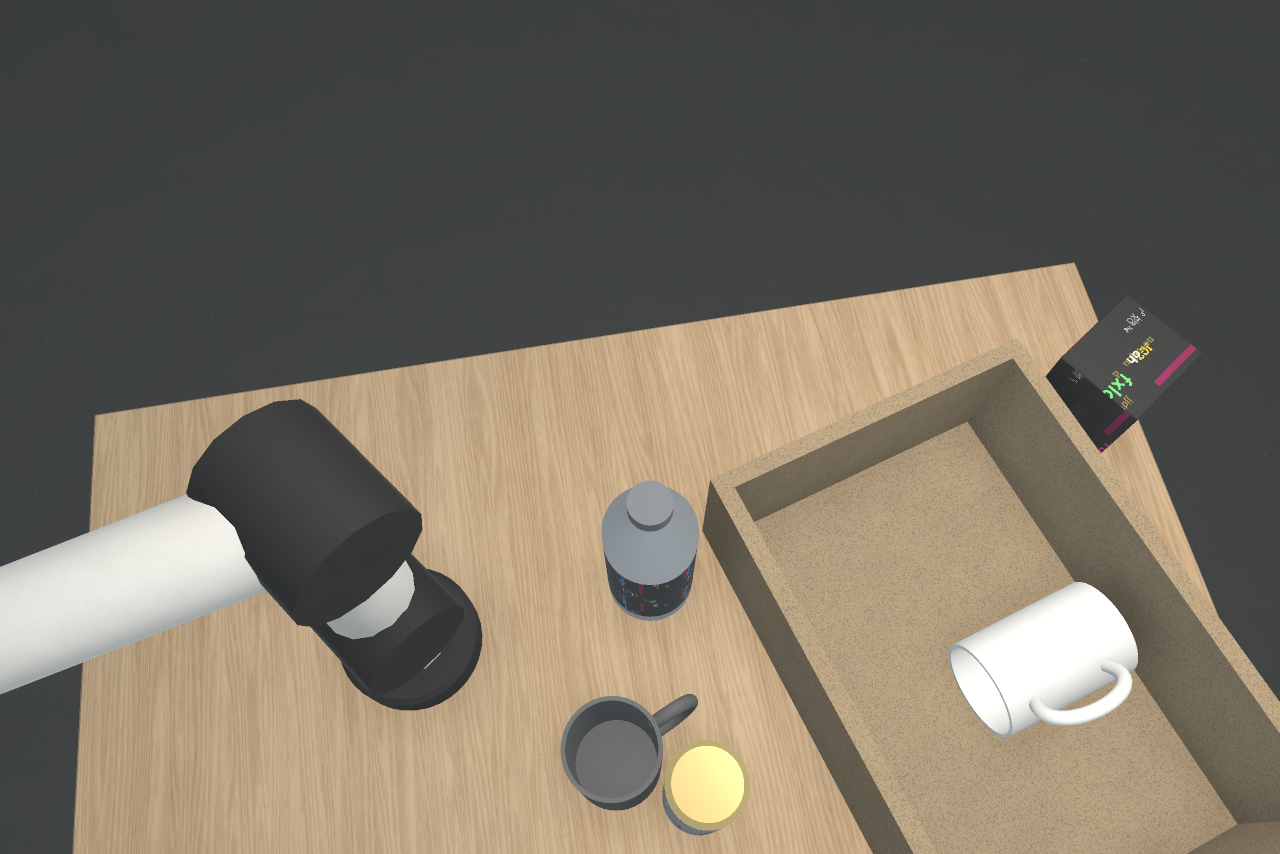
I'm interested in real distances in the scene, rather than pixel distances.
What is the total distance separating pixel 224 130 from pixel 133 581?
1.523 m

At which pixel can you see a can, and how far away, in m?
(705, 787), 0.613 m

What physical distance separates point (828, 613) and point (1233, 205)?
4.479ft

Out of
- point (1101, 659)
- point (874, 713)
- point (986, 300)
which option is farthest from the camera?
point (986, 300)

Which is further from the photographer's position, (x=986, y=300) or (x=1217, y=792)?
(x=986, y=300)

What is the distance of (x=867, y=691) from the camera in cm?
76.3

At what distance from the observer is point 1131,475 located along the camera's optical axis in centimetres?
83.4

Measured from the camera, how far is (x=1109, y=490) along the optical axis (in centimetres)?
70.2

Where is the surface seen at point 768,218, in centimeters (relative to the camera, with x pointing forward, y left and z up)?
(170.3, -21.9, 35.6)

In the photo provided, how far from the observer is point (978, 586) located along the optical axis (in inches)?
31.29

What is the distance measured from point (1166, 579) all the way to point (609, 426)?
0.436m

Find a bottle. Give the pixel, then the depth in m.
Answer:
(650, 550), 0.654 m

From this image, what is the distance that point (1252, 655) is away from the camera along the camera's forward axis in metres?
1.402

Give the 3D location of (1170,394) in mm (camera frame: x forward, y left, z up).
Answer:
(1564, -831, 51)

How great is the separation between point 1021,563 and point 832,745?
0.231 meters

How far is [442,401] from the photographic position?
2.847 ft

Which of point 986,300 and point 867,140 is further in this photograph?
point 867,140

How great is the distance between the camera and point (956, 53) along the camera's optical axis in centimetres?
184.5

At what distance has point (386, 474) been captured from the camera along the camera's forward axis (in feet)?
2.760
